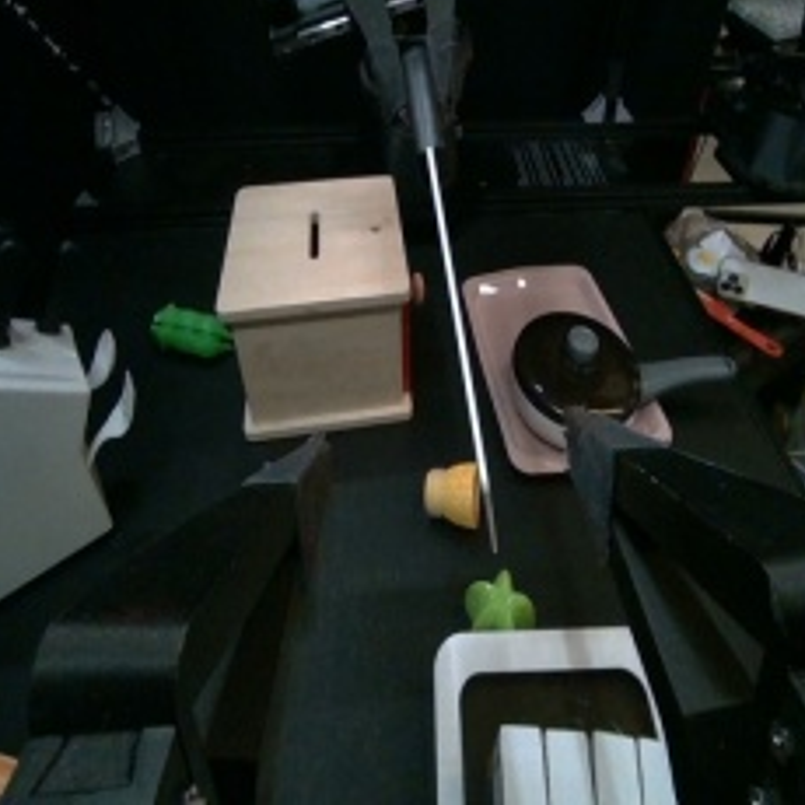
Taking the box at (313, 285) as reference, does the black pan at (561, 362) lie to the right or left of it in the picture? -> right
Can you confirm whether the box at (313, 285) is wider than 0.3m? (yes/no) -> No
